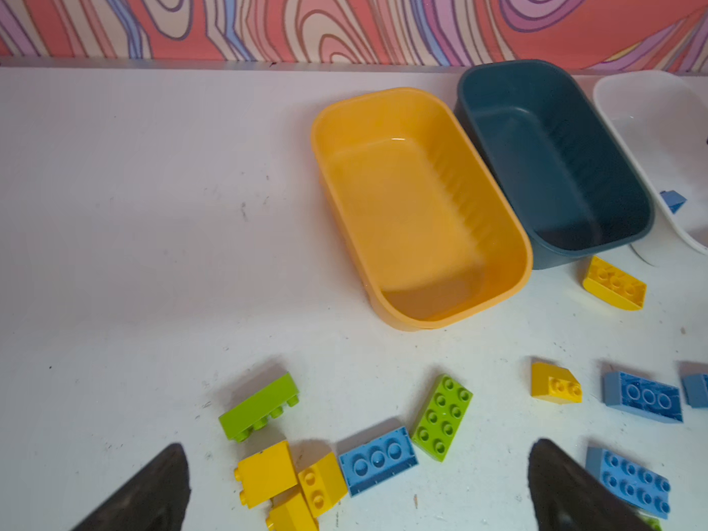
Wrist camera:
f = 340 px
Operator: The light blue plastic brick at [640, 396] or the green lego at [248, 417]: which is farther from the fingertips of the gripper?
[A] the light blue plastic brick
[B] the green lego
Robot: [A]
Operator: hey, in this photo is the blue lego at [379, 459] on the left or right side of the light blue plastic brick at [640, 396]?
[A] left
[B] right
Robot: [A]
